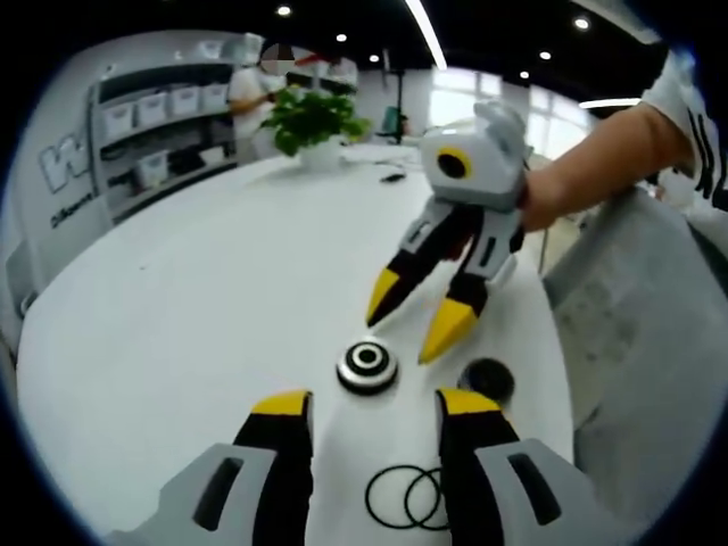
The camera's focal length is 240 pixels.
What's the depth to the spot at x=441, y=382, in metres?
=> That's 0.162 m.
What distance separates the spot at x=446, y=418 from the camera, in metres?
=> The spot at x=446, y=418 sits about 0.081 m away.
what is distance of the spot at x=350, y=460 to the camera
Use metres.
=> It's about 0.115 m away.
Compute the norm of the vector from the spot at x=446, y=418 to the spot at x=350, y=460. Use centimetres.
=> About 7.6 cm apart.
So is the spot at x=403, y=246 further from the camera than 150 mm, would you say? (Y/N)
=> Y.
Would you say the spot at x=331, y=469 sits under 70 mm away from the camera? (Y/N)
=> N.
